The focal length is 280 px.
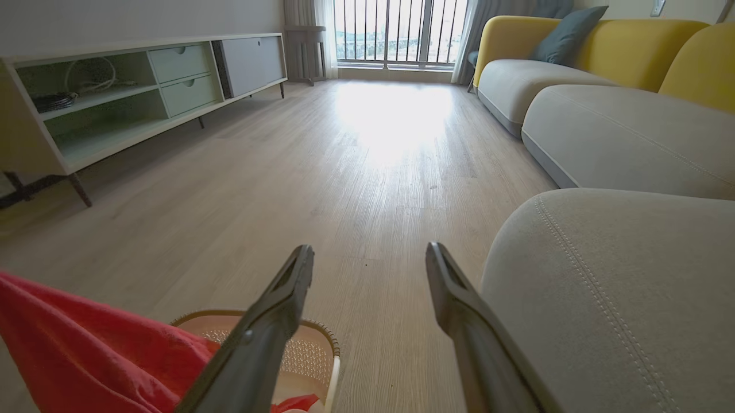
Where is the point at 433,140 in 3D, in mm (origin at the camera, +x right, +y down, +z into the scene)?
(394, -384, 1659)

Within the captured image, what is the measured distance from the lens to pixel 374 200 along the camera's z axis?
3.560 ft

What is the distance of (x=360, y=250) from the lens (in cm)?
84.0

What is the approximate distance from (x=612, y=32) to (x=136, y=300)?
2.554m

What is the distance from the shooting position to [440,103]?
8.084 ft

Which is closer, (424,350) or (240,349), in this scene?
(240,349)

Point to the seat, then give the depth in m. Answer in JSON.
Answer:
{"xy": [621, 286], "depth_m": 0.272}

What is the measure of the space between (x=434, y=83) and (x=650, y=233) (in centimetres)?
334.6

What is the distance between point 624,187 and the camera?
2.442 feet

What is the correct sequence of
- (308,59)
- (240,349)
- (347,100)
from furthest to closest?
(308,59) > (347,100) > (240,349)

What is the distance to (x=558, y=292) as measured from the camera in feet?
1.055

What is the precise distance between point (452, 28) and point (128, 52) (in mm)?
3443

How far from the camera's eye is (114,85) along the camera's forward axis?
4.001 ft

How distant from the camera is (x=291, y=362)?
46.4 cm

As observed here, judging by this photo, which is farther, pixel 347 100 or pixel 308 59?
pixel 308 59

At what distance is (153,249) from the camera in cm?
84.5

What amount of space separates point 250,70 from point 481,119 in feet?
5.430

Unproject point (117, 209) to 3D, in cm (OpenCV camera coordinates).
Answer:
(-92.5, 1.4, 102.9)
